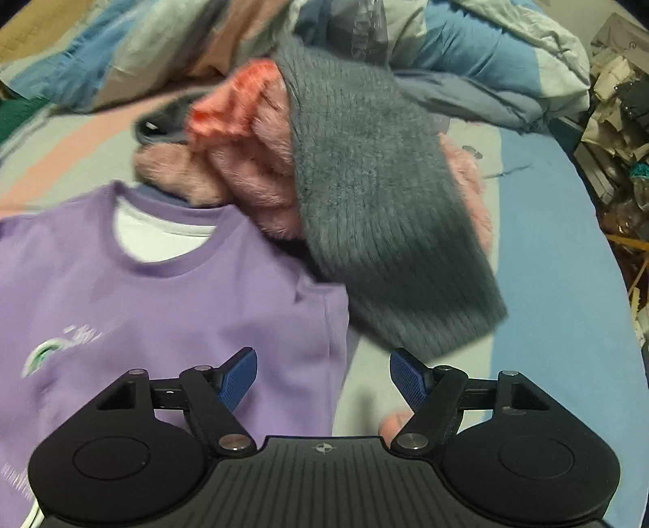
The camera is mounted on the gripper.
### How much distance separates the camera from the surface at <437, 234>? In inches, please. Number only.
7.2

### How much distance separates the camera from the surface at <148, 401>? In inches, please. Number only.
2.6

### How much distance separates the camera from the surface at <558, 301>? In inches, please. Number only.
10.9

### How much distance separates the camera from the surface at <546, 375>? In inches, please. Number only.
8.8

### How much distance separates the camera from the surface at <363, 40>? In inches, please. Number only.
18.4

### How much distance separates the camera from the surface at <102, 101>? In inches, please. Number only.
17.2

